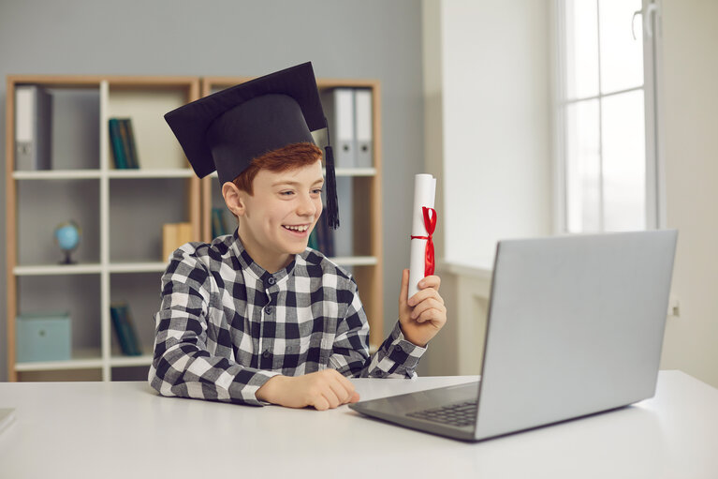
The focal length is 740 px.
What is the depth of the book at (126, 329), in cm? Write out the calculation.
Opposite edges: (116, 303), (133, 356)
Physical size ~ 22.7 cm
Size in pixels = sqrt((133 - 116)**2 + (356 - 303)**2) = 56 px
Depth = focal length * physical size / size in pixels = 740 * 22.7 / 56 = 300.0 cm
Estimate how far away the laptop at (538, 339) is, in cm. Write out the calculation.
Opposite edges: (350, 407), (656, 388)
Physical size ~ 37.0 cm
Size in pixels = sqrt((656 - 350)**2 + (407 - 388)**2) = 307 px
Depth = focal length * physical size / size in pixels = 740 * 37.0 / 307 = 89.2 cm
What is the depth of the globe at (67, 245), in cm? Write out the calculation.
Opposite edges: (62, 223), (74, 262)
Physical size ~ 16.7 cm
Size in pixels = sqrt((74 - 62)**2 + (262 - 223)**2) = 41 px
Depth = focal length * physical size / size in pixels = 740 * 16.7 / 41 = 301.4 cm
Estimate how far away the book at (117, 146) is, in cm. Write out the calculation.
Opposite edges: (112, 118), (121, 169)
Physical size ~ 21.0 cm
Size in pixels = sqrt((121 - 112)**2 + (169 - 118)**2) = 52 px
Depth = focal length * physical size / size in pixels = 740 * 21.0 / 52 = 298.8 cm
